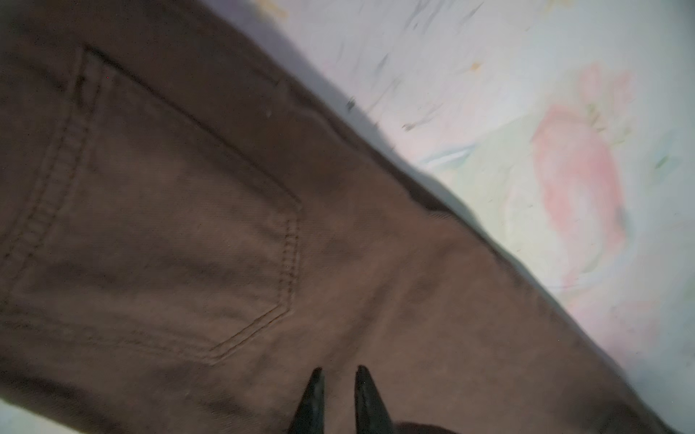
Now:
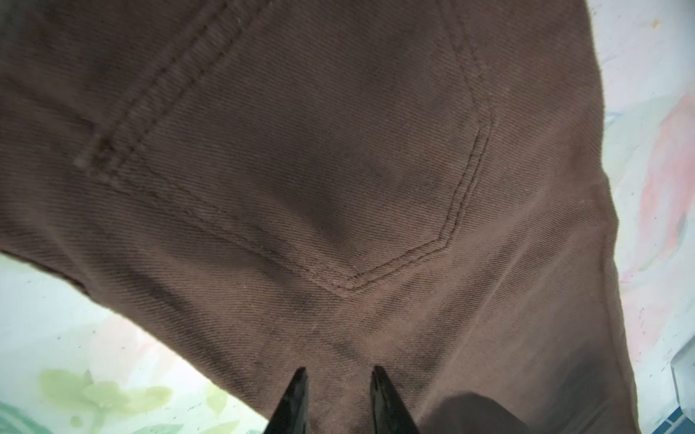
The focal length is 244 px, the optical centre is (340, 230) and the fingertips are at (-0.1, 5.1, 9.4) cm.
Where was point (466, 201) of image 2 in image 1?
[295, 271]
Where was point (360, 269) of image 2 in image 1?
[217, 341]
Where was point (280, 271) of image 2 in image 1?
[147, 355]
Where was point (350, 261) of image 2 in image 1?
[206, 337]
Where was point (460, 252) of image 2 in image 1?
[319, 307]
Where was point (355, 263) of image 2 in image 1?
[210, 337]
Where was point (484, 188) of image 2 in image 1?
[310, 257]
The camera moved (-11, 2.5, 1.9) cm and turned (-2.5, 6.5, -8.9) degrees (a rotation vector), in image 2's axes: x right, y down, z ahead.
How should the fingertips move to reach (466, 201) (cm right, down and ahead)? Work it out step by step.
Match in image 1: (295, 271)
Lens distortion: small
Without the rotation = (295, 271) rotated by (2.5, -6.5, 8.9) degrees = (261, 251)
Parallax in x = 261 - 466 = -205 px
Pixels from centre = 261 - 340 = -79 px
Depth = (focal length * move right - pixels from centre * move ahead) / parallax = (244 * (-11) - (-79) * 1.9) / (-205) = (-2684 - (-150.1)) / (-205) = -2533.9 / (-205) = 12.4 cm
Right of the camera = (x - centre x) * depth / focal length = (466 - 340) * 12.4 / 244 = 6.4 cm
Down from the camera = (y - centre y) * depth / focal length = (201 - 230) * 12.4 / 244 = -1.5 cm
Offset = (right, down, depth) - fingertips = (6.4, -1.5, 12.4) - (-0.1, 5.1, 9.4) = (6.5, -6.6, 3.0) cm
Between the fingers? no
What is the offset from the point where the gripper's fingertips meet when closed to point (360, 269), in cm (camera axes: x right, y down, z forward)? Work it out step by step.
Match in image 1: (217, 341)
Lens distortion: small
Without the rotation = (217, 341) rotated by (2.5, -6.5, 8.9) degrees = (166, 312)
Parallax in x = 166 - 360 = -194 px
Pixels from centre = 166 - 340 = -174 px
Depth = (focal length * move right - pixels from centre * move ahead) / parallax = (244 * (-11) - (-174) * 1.9) / (-194) = (-2684 - (-330.6)) / (-194) = -2353.4 / (-194) = 12.1 cm
Right of the camera = (x - centre x) * depth / focal length = (360 - 340) * 12.1 / 244 = 1.0 cm
Down from the camera = (y - centre y) * depth / focal length = (269 - 230) * 12.1 / 244 = 1.9 cm
Offset = (right, down, depth) - fingertips = (1.0, 1.9, 12.1) - (-0.1, 5.1, 9.4) = (1.1, -3.2, 2.7) cm
Between the fingers? no
